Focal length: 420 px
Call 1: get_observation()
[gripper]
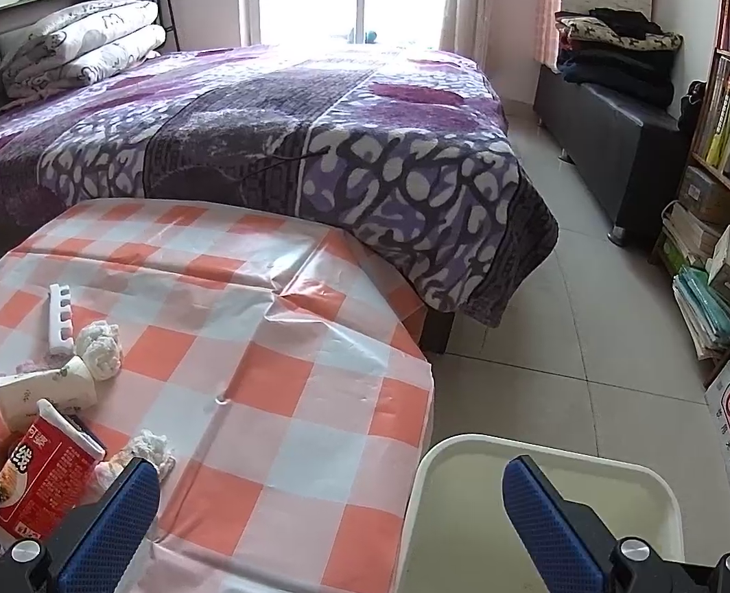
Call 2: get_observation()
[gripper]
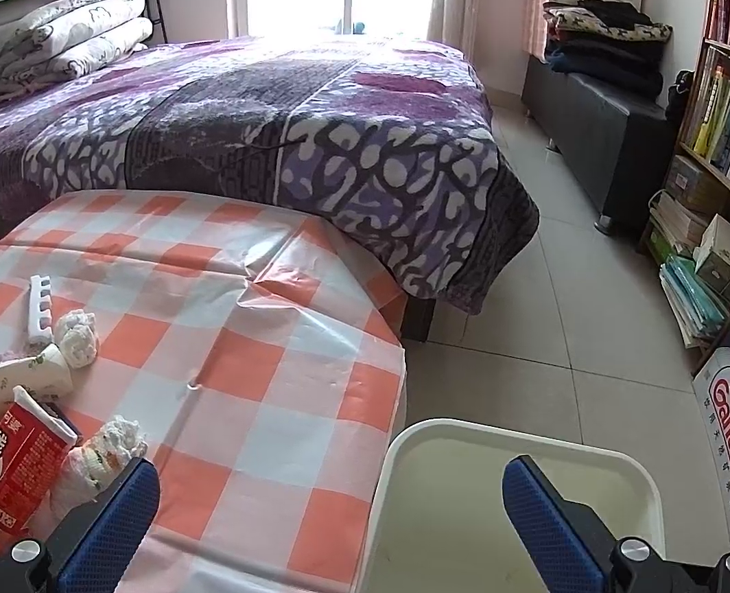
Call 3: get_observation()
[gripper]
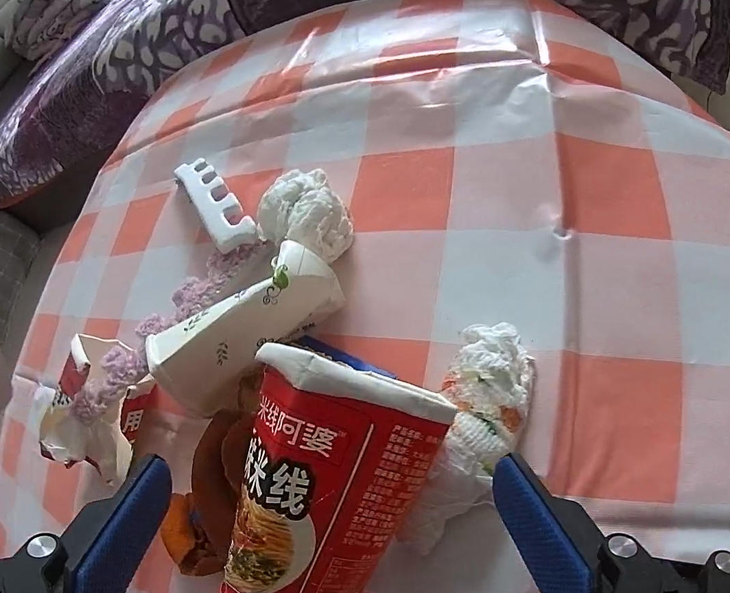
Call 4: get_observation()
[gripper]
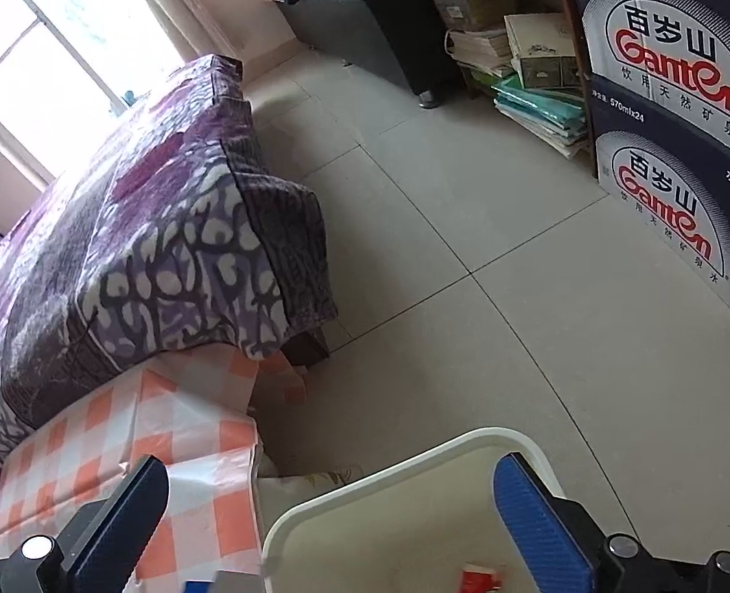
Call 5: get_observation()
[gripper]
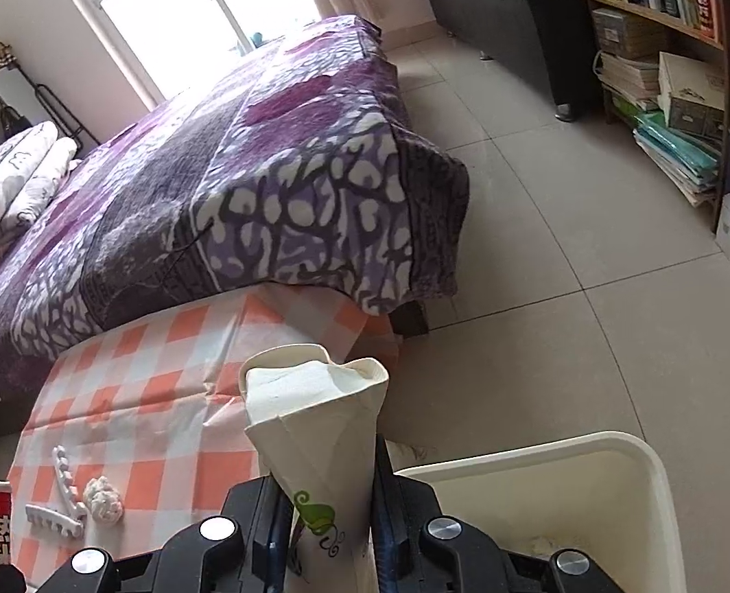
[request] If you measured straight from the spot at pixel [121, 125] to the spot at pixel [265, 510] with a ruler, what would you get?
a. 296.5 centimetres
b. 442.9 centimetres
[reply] a. 296.5 centimetres
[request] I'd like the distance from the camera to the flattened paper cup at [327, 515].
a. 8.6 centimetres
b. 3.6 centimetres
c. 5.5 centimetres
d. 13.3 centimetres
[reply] a. 8.6 centimetres
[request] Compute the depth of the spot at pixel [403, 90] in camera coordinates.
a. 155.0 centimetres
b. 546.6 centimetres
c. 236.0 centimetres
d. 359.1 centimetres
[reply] a. 155.0 centimetres
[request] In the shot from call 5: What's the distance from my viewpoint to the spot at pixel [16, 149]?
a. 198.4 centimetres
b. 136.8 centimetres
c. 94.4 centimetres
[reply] b. 136.8 centimetres
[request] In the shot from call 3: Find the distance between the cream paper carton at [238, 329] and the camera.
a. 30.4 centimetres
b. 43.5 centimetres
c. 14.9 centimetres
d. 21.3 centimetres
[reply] c. 14.9 centimetres
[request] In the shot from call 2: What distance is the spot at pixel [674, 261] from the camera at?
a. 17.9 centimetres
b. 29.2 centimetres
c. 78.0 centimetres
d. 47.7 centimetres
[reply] c. 78.0 centimetres
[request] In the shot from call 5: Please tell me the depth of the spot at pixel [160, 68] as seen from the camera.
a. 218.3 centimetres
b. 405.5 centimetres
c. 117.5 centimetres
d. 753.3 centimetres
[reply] a. 218.3 centimetres
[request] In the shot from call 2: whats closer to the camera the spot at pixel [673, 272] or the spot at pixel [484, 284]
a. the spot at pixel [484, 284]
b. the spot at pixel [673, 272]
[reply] a. the spot at pixel [484, 284]
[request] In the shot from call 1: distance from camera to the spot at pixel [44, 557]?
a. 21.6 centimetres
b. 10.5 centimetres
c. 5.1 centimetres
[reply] c. 5.1 centimetres
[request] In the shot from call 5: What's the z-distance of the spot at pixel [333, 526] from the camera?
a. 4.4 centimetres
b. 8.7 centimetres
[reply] b. 8.7 centimetres
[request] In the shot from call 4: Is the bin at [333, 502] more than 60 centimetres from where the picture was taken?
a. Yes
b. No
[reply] b. No
